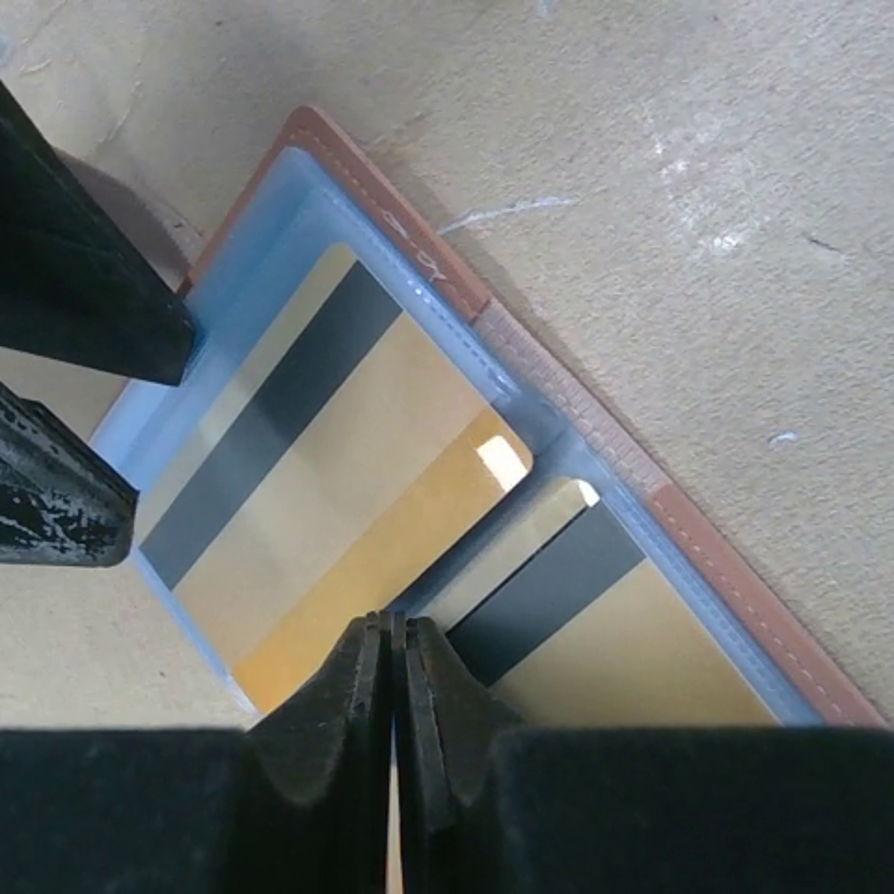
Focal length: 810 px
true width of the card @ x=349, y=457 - 5.7 cm
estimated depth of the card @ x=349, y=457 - 15.6 cm
